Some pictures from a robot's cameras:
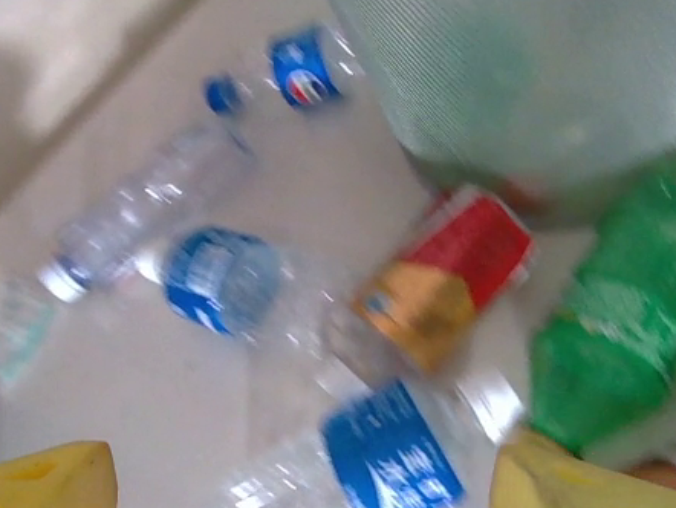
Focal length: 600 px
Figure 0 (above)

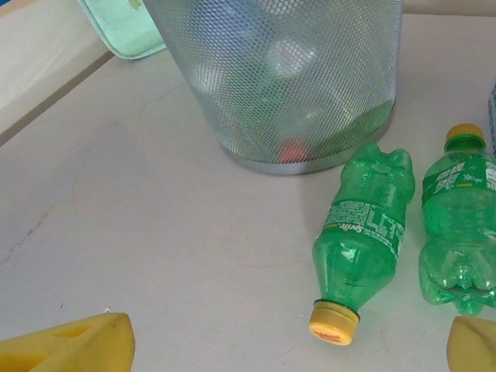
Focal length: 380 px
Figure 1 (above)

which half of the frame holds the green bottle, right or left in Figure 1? right
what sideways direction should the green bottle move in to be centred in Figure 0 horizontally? left
